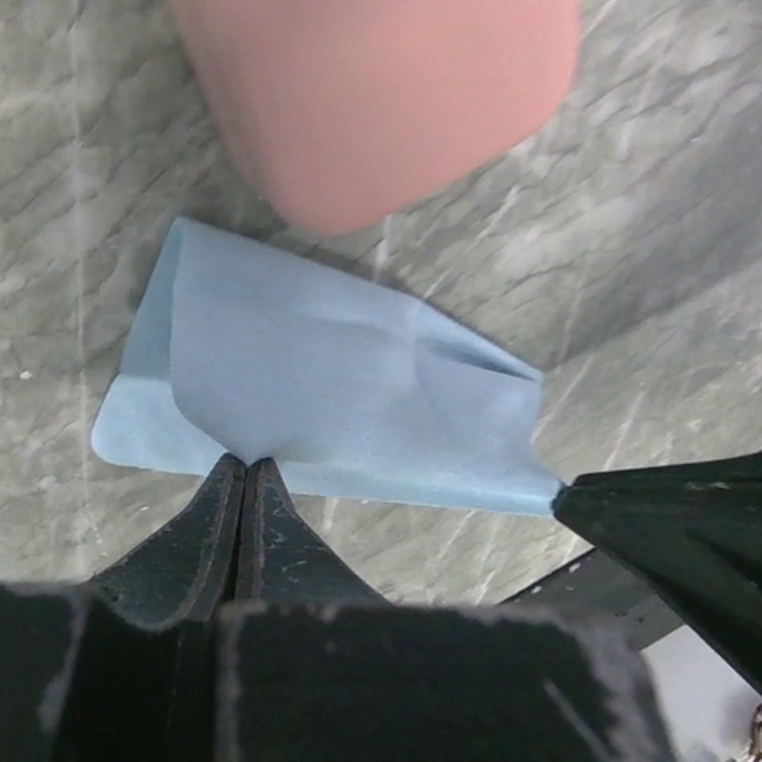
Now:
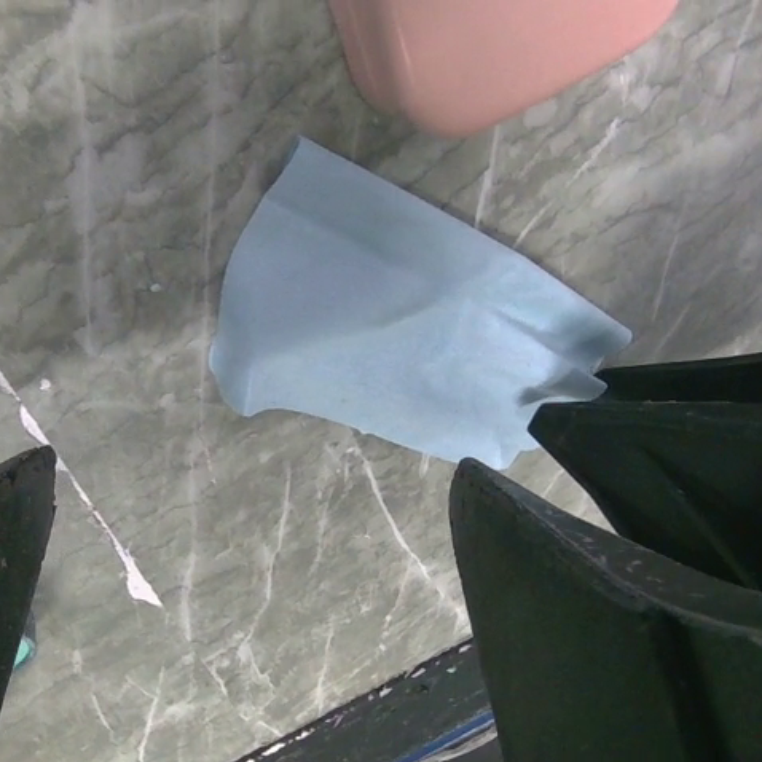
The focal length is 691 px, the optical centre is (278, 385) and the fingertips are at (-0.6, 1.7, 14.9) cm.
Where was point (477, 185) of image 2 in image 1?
[372, 257]
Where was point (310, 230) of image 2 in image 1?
[216, 311]
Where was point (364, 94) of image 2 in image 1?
[244, 177]
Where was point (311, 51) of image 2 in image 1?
[184, 132]
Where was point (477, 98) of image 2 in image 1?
[363, 197]
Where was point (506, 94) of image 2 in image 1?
[395, 190]
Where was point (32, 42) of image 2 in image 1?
out of view
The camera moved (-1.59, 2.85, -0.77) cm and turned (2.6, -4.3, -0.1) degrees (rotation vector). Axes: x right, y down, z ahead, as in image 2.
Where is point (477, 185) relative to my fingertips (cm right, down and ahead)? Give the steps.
Same point in image 1: (372, 257)
Lens distortion: small
With the camera's turn undone = (372, 257) rotated by (-2.6, 4.3, 0.1) degrees = (425, 288)
Shift in y = 288 - 185 = 103 px
Pixels from centre = 288 - 385 = -97 px
Depth = (focal length * move down - pixels from centre * move ahead) / shift = (691 * 2.85 - (-97) * (-0.77)) / 103 = (1969.35 - 74.69) / 103 = 1894.66 / 103 = 18.4 cm
Right of the camera = (x - centre x) * depth / focal length = (477 - 278) * 18.4 / 691 = 5.3 cm
Down from the camera = (y - centre y) * depth / focal length = (185 - 385) * 18.4 / 691 = -5.3 cm
Offset = (right, down, depth) - fingertips = (5.3, -5.3, 18.4) - (-0.6, 1.7, 14.9) = (5.9, -7.0, 3.5) cm
Is that point where the fingertips would close? no
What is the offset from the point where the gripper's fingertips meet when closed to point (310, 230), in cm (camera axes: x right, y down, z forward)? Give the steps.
Same point in image 1: (216, 311)
Lens distortion: small
With the camera's turn undone = (216, 311) rotated by (-2.6, 4.3, 0.1) degrees = (268, 343)
Shift in y = 343 - 230 = 113 px
Pixels from centre = 343 - 385 = -42 px
Depth = (focal length * move down - pixels from centre * move ahead) / shift = (691 * 2.85 - (-42) * (-0.77)) / 113 = (1969.35 - 32.34) / 113 = 1937.01 / 113 = 17.1 cm
Right of the camera = (x - centre x) * depth / focal length = (310 - 278) * 17.1 / 691 = 0.8 cm
Down from the camera = (y - centre y) * depth / focal length = (230 - 385) * 17.1 / 691 = -3.8 cm
Offset = (right, down, depth) - fingertips = (0.8, -3.8, 17.1) - (-0.6, 1.7, 14.9) = (1.4, -5.5, 2.2) cm
Is that point where the fingertips would close? no
